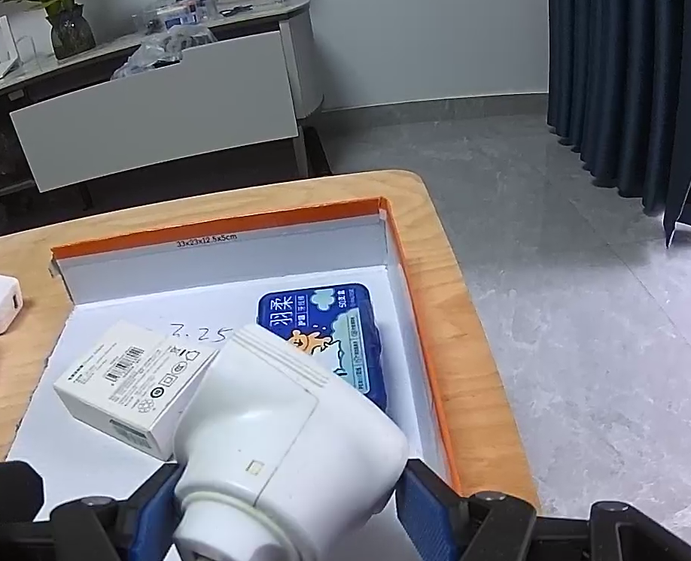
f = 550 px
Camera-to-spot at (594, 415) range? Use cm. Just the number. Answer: 73
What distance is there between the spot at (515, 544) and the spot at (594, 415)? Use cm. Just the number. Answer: 74
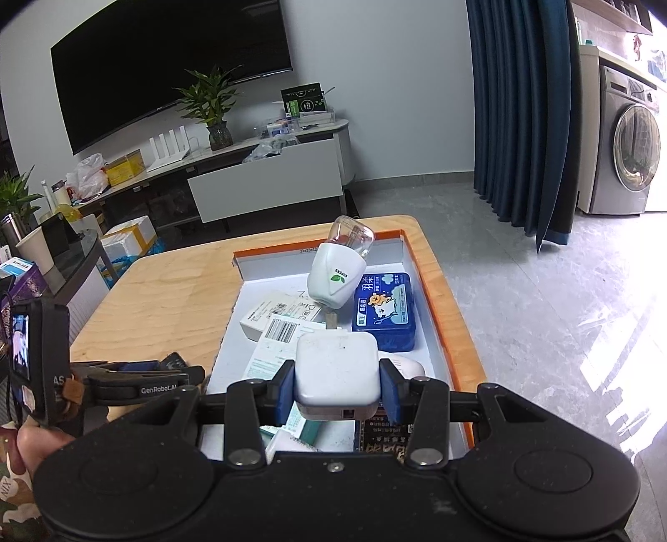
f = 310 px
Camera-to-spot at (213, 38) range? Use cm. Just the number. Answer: 102
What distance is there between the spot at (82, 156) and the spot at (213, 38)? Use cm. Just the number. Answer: 110
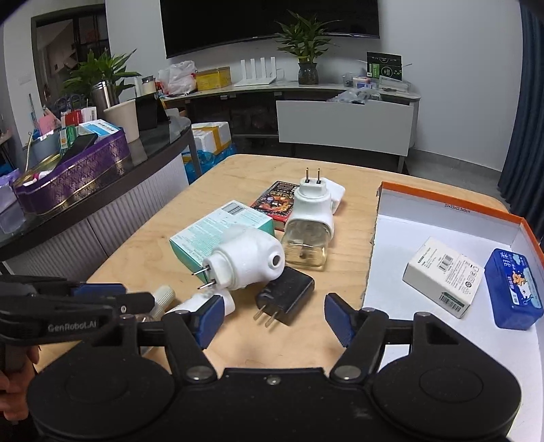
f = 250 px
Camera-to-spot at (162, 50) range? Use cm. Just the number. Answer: 139
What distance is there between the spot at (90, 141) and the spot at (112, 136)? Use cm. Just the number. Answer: 5
